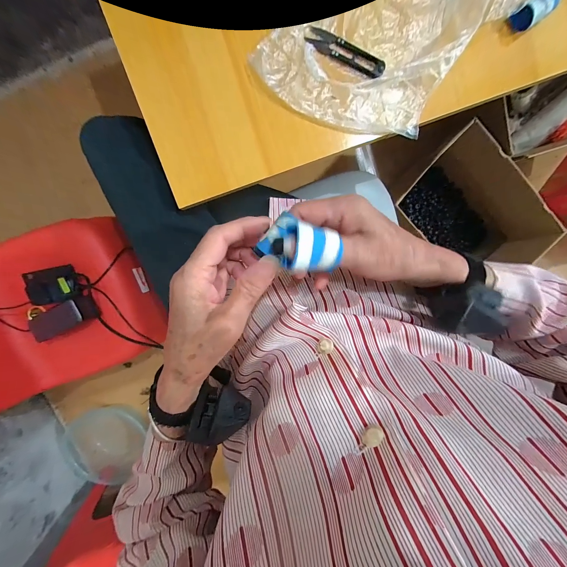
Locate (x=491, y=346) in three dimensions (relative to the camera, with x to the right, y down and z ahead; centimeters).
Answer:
(22.7, 6.8, 27.0)

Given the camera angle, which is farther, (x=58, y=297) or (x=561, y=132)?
(x=561, y=132)

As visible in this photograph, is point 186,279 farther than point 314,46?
No

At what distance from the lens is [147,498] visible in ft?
0.771

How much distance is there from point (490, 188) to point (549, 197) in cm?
33.4

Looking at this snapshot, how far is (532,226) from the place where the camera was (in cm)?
61.9

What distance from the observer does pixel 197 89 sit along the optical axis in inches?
12.43

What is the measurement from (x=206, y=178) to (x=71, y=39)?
857 millimetres

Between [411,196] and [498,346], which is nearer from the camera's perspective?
[498,346]

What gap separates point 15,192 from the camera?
842 mm

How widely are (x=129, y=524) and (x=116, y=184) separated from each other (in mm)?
405

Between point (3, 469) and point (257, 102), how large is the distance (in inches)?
45.94

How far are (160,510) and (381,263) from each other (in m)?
0.297

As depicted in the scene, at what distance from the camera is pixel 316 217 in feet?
0.625

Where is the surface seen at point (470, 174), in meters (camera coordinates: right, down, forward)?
(0.524, -0.305, 0.696)

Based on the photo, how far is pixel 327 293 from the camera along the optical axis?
243 mm

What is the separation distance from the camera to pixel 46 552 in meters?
0.745

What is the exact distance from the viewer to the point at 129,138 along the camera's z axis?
13.93 inches

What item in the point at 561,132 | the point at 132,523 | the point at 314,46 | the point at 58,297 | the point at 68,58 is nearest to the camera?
the point at 132,523

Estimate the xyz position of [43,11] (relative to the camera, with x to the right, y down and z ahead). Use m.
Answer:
(-0.627, -0.711, 0.649)

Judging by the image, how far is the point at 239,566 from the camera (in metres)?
0.141

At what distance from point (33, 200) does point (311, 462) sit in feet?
3.945

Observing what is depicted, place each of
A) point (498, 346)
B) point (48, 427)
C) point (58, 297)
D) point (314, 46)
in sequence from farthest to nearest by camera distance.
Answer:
point (48, 427), point (58, 297), point (314, 46), point (498, 346)
